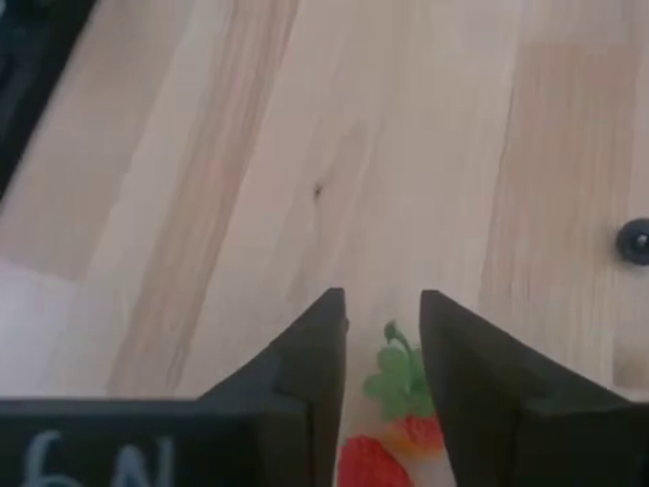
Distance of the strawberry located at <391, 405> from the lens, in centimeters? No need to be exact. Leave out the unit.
13

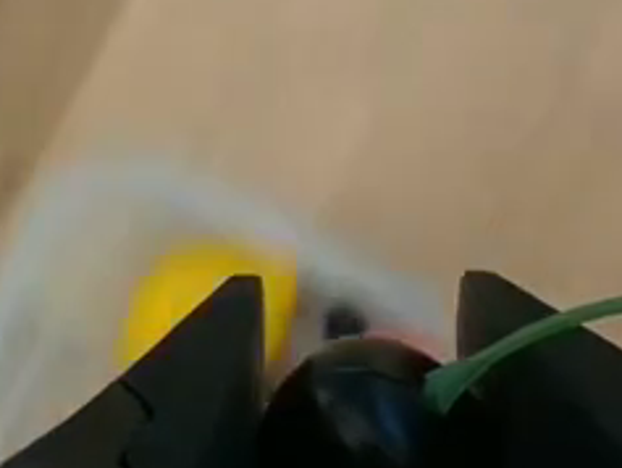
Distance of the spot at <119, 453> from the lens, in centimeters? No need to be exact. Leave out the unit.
6

